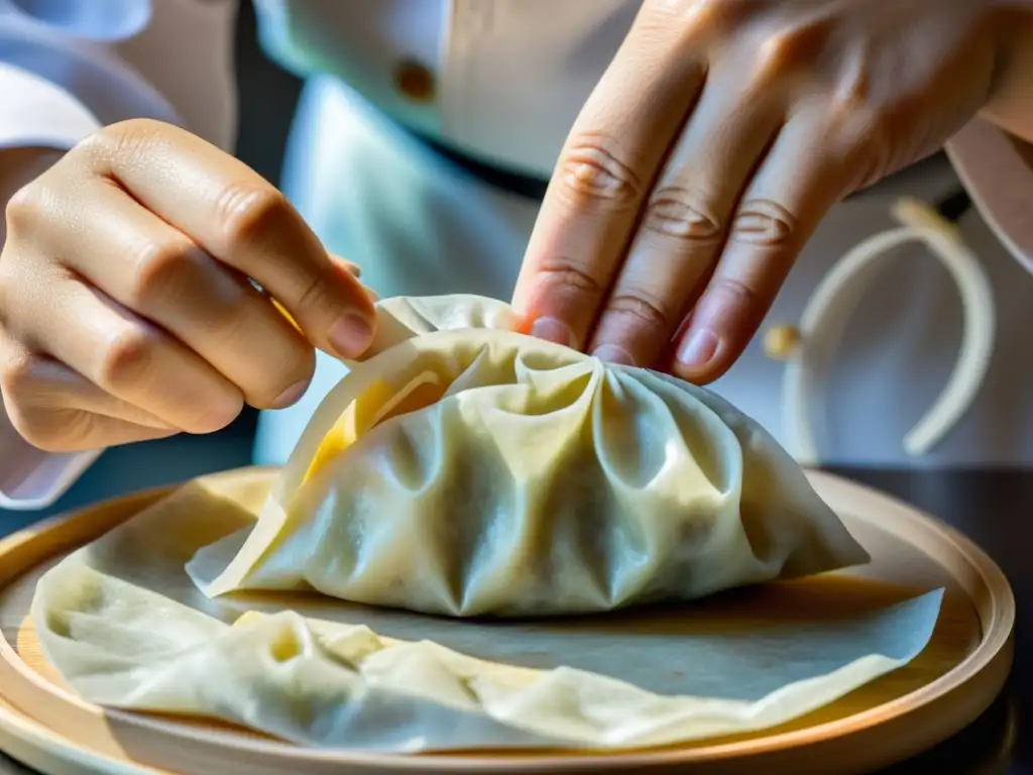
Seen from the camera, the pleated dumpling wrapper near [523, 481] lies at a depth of 386 mm.
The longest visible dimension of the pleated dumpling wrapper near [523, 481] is 140 mm.
